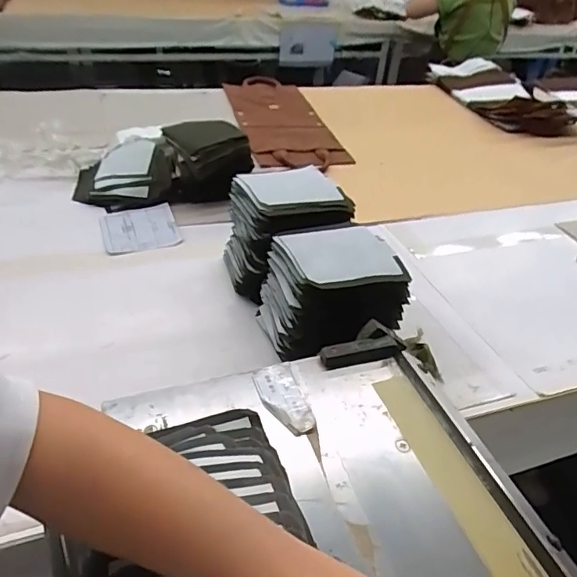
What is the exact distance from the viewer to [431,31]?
2269 mm

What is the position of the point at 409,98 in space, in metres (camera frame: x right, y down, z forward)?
(0.346, -0.543, 1.417)

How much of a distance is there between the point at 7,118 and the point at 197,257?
648mm

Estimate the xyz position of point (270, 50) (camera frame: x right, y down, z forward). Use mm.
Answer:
(-79, -1020, 2119)

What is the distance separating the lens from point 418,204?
4.124 ft

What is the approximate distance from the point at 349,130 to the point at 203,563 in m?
1.22

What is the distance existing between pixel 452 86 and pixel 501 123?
0.897 ft

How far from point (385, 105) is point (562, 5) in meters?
1.63

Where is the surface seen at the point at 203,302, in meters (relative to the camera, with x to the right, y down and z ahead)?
(-0.131, 0.022, 0.762)

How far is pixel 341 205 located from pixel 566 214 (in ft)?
1.93

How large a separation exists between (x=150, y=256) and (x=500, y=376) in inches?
22.33

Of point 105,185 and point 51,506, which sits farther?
point 105,185

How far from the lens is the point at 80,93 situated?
48.92 inches

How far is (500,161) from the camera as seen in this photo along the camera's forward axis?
1.29 m

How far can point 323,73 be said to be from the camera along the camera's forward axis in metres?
2.34

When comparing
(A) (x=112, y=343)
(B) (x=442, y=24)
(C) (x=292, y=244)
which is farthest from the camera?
(B) (x=442, y=24)

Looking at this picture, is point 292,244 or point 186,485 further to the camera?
point 292,244

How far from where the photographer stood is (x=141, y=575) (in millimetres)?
286

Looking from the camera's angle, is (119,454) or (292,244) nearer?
(119,454)

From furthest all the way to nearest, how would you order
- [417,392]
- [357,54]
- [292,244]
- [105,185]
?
[357,54]
[105,185]
[292,244]
[417,392]

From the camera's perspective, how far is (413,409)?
0.46 m

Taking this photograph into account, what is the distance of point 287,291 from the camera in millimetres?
619

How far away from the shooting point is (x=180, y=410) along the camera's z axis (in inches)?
17.25
